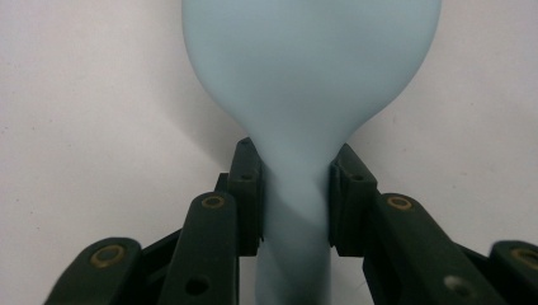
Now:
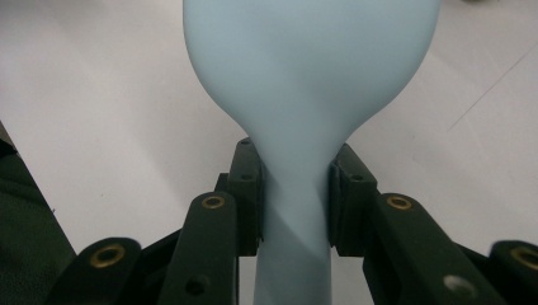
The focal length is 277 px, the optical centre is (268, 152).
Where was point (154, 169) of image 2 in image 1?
out of view
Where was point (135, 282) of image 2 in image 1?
on the gripper
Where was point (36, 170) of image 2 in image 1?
out of view
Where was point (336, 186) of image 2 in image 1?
on the gripper
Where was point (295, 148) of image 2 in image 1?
moved
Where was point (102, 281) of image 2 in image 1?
on the gripper
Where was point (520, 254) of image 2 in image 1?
on the gripper
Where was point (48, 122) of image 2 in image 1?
out of view
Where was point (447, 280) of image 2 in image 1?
on the gripper
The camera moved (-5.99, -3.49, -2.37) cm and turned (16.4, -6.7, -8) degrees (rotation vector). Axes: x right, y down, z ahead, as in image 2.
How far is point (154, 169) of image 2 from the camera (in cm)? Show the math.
Same point in image 1: out of view, so can't triangulate
Depth by eye ≈ 16.9 cm
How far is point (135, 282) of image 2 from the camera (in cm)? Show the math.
Same point in image 1: it moves with the camera, so can't triangulate
Depth by eye ≈ 5.5 cm
